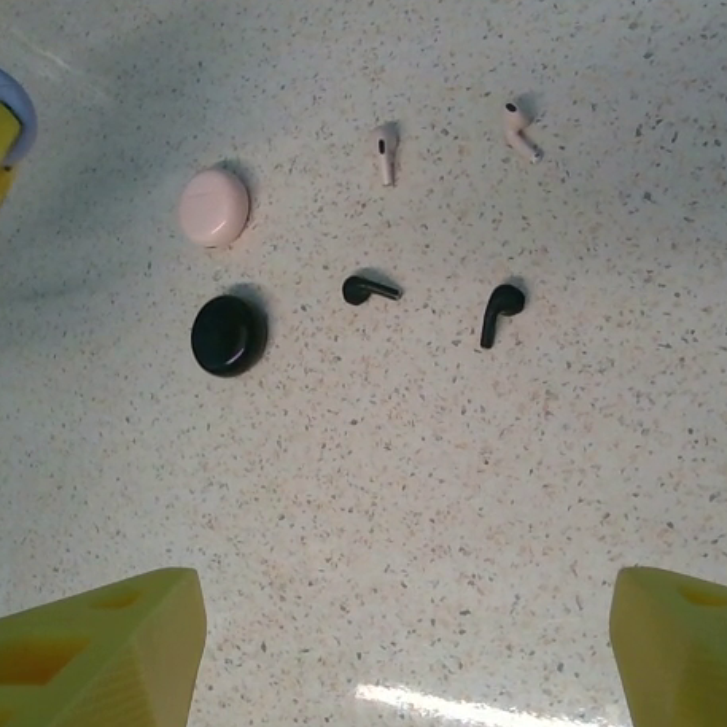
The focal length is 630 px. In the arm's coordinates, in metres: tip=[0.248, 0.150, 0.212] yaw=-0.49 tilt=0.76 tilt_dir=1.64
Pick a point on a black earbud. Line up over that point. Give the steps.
Black earbud: at (506, 301)
Going straight down, the gripper lands at: (615, 512)
Gap right in the image ≈ -0.041 m
Gap up in the image ≈ 0.097 m
Image right, in the arm's axes = (cos(yaw), sin(yaw)) = (cos(-0.49), sin(-0.49)) = (0.882, -0.471)
Image up, in the arm's axes = (-sin(yaw), cos(yaw)) = (0.471, 0.882)
Move = gap right · image right + gap up · image up = -0.041 · (0.882, -0.471) + 0.097 · (0.471, 0.882) = (0.010, 0.105) m
Goal = tip + move = (0.248, 0.150) + (0.010, 0.105) = (0.258, 0.255) m
Distance to move = √(0.010² + 0.105²) = 0.105 m
Lined up already (within 0.02 m)? 0.105 ≥ 0.02, so no
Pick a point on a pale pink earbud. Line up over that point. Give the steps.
Pale pink earbud: at (516, 121)
Going straight down, the gripper lands at: (615, 512)
Gap right in the image ≈ -0.031 m
Gap up in the image ≈ 0.185 m
Image right, in the arm's axes = (cos(yaw), sin(yaw)) = (cos(-0.49), sin(-0.49)) = (0.882, -0.471)
Image up, in the arm's axes = (-sin(yaw), cos(yaw)) = (0.471, 0.882)
Move = gap right · image right + gap up · image up = -0.031 · (0.882, -0.471) + 0.185 · (0.471, 0.882) = (0.060, 0.178) m
Goal = tip + move = (0.248, 0.150) + (0.060, 0.178) = (0.308, 0.328) m
Distance to move = √(0.060² + 0.178²) = 0.188 m
Lined up already (within 0.02 m)? 0.188 ≥ 0.02, so no
